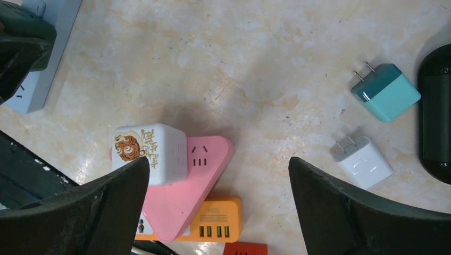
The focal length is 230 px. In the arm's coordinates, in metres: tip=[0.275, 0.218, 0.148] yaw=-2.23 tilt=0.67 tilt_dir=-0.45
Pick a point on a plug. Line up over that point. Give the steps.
Plug: pixel (385, 92)
Going straight down, the gripper lands at: (239, 123)
Gap right in the picture ~ 0.143 m
Gap up in the picture ~ 0.041 m
Picture right, in the arm's axes = (cos(yaw), sin(yaw)) = (cos(-2.23), sin(-2.23)) = (-0.612, -0.790)
Picture up, in the arm's axes = (-sin(yaw), cos(yaw)) = (0.790, -0.612)
Move = gap right * picture right + gap up * picture up = 0.143 * (-0.612, -0.790) + 0.041 * (0.790, -0.612) = (-0.055, -0.138) m
New position = tip + move = (0.275, 0.218) + (-0.055, -0.138) = (0.220, 0.080) m
Length of the move = sqrt((-0.055)**2 + (-0.138)**2) = 0.149 m
Lined up already (within 0.02 m)? 0.149 >= 0.02, so no
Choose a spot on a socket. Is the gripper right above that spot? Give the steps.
Socket: pixel (174, 200)
Going straight down, the gripper lands at: (239, 123)
Gap right in the picture ~ -0.065 m
Gap up in the picture ~ -0.081 m
Picture right, in the arm's axes = (cos(yaw), sin(yaw)) = (cos(-2.23), sin(-2.23)) = (-0.612, -0.790)
Picture up, in the arm's axes = (-sin(yaw), cos(yaw)) = (0.790, -0.612)
Move = gap right * picture right + gap up * picture up = -0.065 * (-0.612, -0.790) + (-0.081) * (0.790, -0.612) = (-0.024, 0.101) m
New position = tip + move = (0.275, 0.218) + (-0.024, 0.101) = (0.251, 0.319) m
Length of the move = sqrt((-0.024)**2 + 0.101**2) = 0.104 m
Lined up (within 0.02 m)? 0.104 >= 0.02, so no
